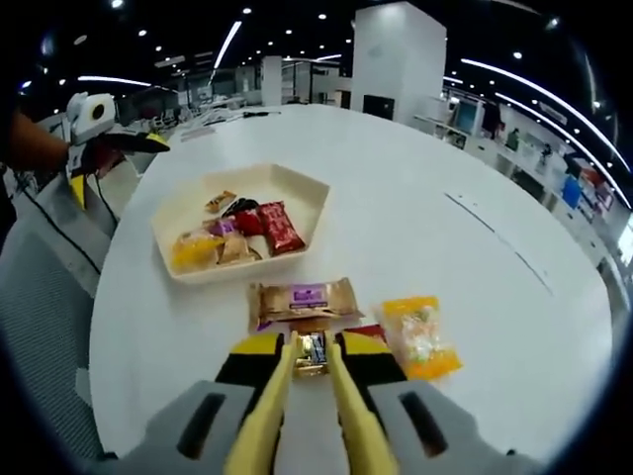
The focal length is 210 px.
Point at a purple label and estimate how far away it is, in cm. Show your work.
Location: (307, 296)
Edges: (291, 297), (325, 295)
Size in the image = √((325 - 291)² + (297 - 295)²) = 34 px
Actual size ≈ 2.5 cm
Depth = focal length · actual size / size in the image = 210 · 2.5 / 34 = 15.4 cm
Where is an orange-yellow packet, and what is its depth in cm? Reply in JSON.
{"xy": [409, 319], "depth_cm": 13.7}
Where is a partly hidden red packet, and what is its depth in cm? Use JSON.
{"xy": [282, 237], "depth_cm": 19.9}
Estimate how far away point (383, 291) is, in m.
0.178
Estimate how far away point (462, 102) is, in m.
1.415
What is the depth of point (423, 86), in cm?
199.6
